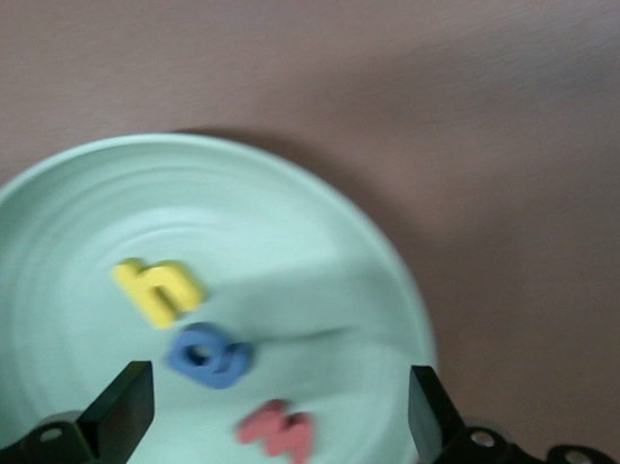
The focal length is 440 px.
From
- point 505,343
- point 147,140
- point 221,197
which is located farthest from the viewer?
point 505,343

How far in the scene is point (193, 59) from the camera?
167mm

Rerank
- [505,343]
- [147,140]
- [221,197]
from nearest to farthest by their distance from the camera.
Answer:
[147,140] < [221,197] < [505,343]

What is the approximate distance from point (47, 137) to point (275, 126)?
9.5 centimetres

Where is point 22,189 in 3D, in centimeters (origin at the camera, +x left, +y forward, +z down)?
(10.6, 15.9, -1.6)

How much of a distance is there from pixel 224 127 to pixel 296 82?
3.4 cm

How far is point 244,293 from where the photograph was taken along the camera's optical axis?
186 millimetres

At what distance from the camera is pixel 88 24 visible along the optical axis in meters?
0.165

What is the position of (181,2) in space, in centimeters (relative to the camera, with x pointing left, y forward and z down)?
(4.9, 16.2, -8.7)

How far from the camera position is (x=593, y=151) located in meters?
0.171

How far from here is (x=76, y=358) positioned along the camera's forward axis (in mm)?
199

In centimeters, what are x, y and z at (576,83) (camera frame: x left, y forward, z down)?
(-10.3, 16.5, -5.7)

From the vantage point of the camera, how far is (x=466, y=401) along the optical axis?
0.202m

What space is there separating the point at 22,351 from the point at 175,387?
0.070 meters

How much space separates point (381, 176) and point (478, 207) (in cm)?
4.2

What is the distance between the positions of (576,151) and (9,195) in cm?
21.8

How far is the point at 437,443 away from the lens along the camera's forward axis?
117 mm

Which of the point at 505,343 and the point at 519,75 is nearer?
the point at 519,75

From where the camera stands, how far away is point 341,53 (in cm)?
16.5

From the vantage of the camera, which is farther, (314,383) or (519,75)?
(314,383)

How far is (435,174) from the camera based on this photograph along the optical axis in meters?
0.176

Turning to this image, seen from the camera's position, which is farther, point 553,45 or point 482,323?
point 482,323

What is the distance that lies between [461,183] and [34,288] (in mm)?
187
